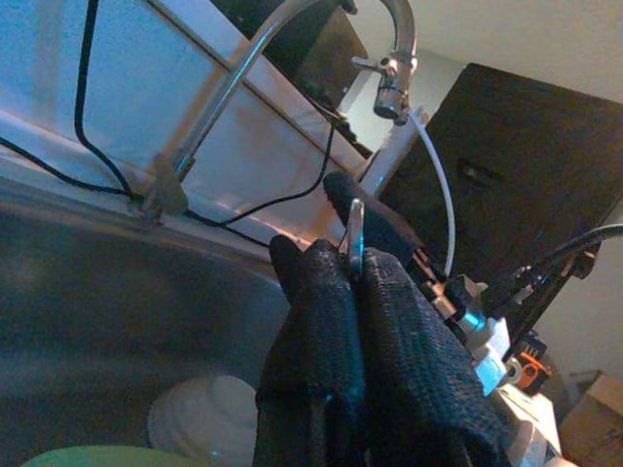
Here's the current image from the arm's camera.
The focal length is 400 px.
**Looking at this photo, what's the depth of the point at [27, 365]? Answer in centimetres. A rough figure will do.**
The depth is 36cm.

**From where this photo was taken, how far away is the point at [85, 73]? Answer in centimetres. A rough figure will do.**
I'd estimate 30cm.

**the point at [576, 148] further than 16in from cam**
Yes

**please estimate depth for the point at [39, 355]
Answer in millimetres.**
The camera is 367mm from the point at [39, 355].

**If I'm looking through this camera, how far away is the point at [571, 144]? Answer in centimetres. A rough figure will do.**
52cm from the camera.

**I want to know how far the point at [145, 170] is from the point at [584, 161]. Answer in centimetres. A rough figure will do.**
It's about 55cm.

